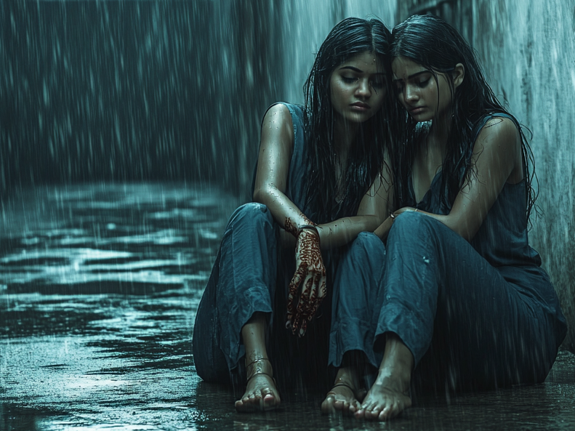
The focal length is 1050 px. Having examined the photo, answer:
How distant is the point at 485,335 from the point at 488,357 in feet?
0.39

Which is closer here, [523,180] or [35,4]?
[523,180]

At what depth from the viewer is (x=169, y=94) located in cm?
2217

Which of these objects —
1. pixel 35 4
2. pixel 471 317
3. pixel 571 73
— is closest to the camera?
pixel 471 317

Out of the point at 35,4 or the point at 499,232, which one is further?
the point at 35,4

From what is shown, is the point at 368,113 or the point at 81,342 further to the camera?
the point at 81,342

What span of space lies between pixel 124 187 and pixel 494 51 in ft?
47.5

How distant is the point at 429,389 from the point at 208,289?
2.70 ft

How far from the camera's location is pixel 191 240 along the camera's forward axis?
9821 mm

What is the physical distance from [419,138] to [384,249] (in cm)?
59

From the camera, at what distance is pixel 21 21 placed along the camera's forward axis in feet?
70.1

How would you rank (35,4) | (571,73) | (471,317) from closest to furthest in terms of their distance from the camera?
(471,317) < (571,73) < (35,4)

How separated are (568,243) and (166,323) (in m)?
2.06

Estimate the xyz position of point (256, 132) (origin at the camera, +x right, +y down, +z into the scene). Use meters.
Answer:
(-0.41, -1.12, 14.08)

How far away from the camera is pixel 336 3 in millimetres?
9545

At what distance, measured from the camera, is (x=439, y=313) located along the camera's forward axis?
3.34m

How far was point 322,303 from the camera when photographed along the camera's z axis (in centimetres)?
338

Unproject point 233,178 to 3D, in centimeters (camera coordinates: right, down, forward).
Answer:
(-87, -60, 1681)

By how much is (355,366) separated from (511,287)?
60 cm

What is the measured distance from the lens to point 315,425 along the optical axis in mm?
3055

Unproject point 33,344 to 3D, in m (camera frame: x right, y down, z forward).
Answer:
(-1.16, 0.59, 4.77)

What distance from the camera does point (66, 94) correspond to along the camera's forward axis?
21876mm

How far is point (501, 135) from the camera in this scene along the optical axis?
3.51 m
